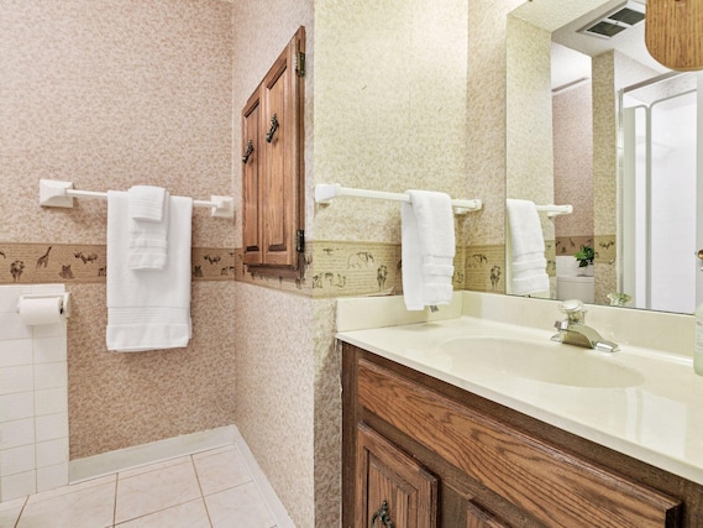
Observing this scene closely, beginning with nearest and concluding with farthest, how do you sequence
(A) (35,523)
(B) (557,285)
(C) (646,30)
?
(C) (646,30), (B) (557,285), (A) (35,523)

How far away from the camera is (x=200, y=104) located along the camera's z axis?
1.98 m

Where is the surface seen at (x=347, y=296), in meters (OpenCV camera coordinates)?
(-0.01, 0.10, 1.17)

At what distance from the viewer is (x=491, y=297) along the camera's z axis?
1.30 m

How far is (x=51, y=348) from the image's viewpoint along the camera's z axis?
163 cm

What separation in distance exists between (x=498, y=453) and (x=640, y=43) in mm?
1030

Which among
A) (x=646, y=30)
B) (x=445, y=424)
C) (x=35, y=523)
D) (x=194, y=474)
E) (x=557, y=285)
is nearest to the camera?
(x=646, y=30)

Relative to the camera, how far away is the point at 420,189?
51.3 inches

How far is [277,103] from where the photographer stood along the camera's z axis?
1.35 m

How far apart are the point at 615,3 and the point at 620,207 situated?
1.76 feet

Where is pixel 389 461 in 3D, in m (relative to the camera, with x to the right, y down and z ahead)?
(0.09, 0.48, 0.89)

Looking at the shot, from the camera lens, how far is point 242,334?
1915 millimetres

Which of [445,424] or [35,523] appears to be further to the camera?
[35,523]

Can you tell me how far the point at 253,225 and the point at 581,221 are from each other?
127 cm

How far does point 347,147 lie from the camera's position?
1.15 metres

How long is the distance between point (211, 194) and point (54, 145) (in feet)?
2.31

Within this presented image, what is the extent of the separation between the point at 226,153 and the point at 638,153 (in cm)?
185

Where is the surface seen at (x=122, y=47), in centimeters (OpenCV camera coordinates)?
(-113, -107, 179)

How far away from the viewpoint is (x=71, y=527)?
4.68 feet

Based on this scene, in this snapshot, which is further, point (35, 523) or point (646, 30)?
point (35, 523)

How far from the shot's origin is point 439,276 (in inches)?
45.2

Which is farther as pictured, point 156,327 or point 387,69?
point 156,327

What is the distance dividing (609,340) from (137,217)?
181cm
